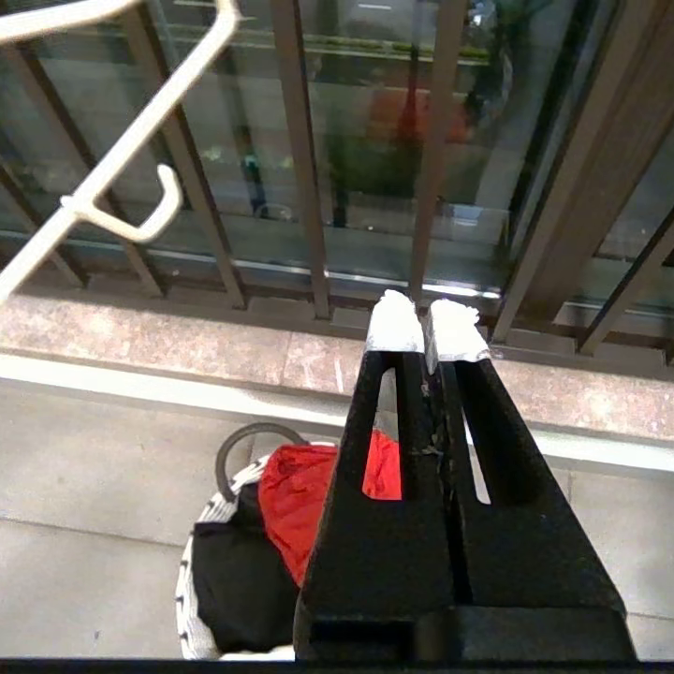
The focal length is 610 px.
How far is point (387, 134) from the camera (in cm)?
61.7
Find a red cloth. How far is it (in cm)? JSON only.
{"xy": [298, 471], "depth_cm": 81.0}
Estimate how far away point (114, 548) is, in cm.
109.3
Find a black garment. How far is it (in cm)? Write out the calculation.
Pixel: (243, 583)
Opposite edges: (196, 592), (281, 559)
Span in the image = √((281 - 196)² + (592 - 559)²) = 91 px
Actual span ≈ 11.1 cm
Depth = focal length · actual span / span in the image = 610 · 11.1 / 91 = 74.4 cm
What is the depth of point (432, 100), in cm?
55.8
